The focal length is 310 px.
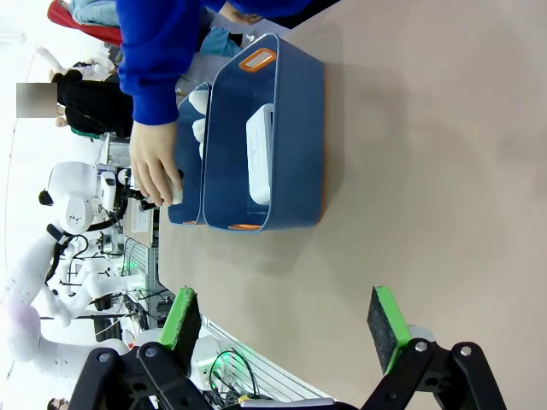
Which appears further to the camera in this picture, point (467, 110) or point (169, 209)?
point (169, 209)

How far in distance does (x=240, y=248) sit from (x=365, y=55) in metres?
0.408

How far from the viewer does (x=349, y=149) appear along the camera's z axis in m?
0.389

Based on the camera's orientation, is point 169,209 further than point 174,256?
No

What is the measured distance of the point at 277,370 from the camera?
724 mm

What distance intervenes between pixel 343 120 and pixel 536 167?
0.255 m

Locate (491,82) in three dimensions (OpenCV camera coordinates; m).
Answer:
(0.214, -0.127, 0.232)

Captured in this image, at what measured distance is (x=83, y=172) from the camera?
2.199 feet

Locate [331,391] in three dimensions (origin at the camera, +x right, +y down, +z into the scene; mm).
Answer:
(81, 256, 383)

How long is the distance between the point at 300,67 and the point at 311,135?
0.097 m

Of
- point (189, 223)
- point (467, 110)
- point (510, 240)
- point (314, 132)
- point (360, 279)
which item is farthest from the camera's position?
point (189, 223)

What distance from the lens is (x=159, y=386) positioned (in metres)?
0.077

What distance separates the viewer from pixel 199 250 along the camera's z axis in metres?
0.760

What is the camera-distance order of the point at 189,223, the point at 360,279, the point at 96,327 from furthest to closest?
the point at 96,327 > the point at 189,223 > the point at 360,279

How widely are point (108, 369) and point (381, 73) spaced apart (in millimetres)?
393

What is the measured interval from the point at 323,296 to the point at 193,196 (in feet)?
1.400

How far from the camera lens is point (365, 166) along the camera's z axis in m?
0.367

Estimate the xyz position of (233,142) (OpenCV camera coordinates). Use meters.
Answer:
(-0.073, -0.124, 0.544)

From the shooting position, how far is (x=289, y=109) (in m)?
0.375

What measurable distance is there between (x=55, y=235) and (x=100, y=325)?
4.114m

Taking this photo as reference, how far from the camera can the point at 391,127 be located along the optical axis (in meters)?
0.336

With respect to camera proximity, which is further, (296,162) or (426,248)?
(296,162)

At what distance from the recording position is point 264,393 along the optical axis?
2.511 ft
